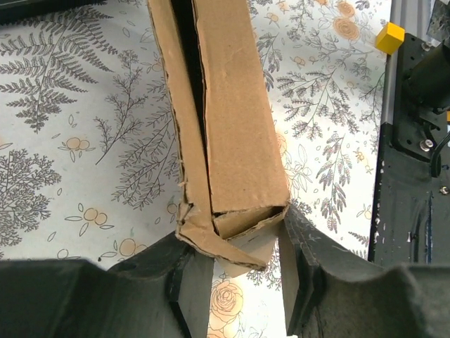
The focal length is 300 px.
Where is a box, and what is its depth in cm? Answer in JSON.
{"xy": [233, 208], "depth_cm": 10.8}
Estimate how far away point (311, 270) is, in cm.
6.9
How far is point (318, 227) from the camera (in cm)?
27.3
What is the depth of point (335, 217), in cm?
28.2
